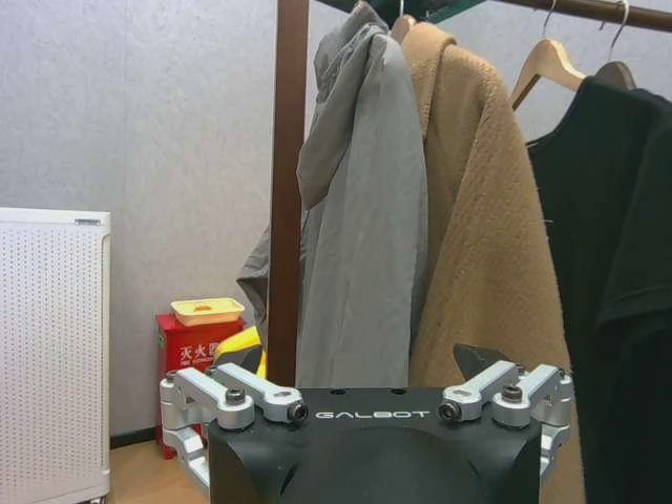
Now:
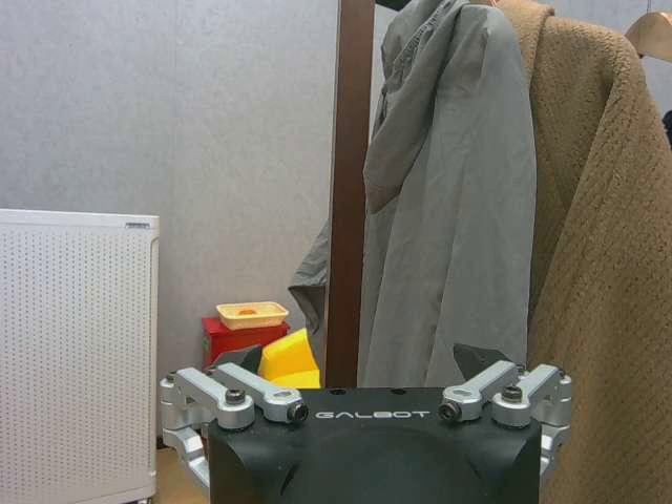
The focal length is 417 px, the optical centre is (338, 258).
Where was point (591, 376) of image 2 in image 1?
[468, 338]
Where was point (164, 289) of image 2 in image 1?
[116, 286]
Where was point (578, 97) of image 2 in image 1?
[463, 114]
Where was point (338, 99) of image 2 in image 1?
[277, 106]
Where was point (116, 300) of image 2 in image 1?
[65, 298]
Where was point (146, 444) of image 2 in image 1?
[99, 443]
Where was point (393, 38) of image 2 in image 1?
[322, 55]
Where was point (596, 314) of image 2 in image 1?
[472, 288]
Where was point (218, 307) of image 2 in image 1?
[174, 303]
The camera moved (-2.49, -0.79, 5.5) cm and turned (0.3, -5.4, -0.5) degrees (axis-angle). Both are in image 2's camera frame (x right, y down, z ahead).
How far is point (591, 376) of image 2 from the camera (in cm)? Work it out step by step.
In image 1: (468, 338)
Lens distortion: small
Corrected for the turn = (468, 338) rotated by (-0.3, 5.4, 0.5) degrees = (512, 344)
Shift in x = 512 - 591 = -79 px
Pixels from centre = 512 - 338 = 174 px
Depth = (focal length × move right - pixels from centre × move ahead) / shift = (417 × (-2.49) - 174 × 5.5) / (-79) = (-1038.33 - 957) / (-79) = -1995.33 / (-79) = 25.3 cm
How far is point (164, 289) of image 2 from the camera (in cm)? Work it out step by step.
In image 1: (116, 286)
Lens distortion: small
Corrected for the turn = (116, 286) rotated by (-0.3, 5.4, 0.5) degrees = (164, 285)
Shift in y = 285 - 289 = -4 px, too small to triangulate
Estimated depth ≈ 178.6 cm
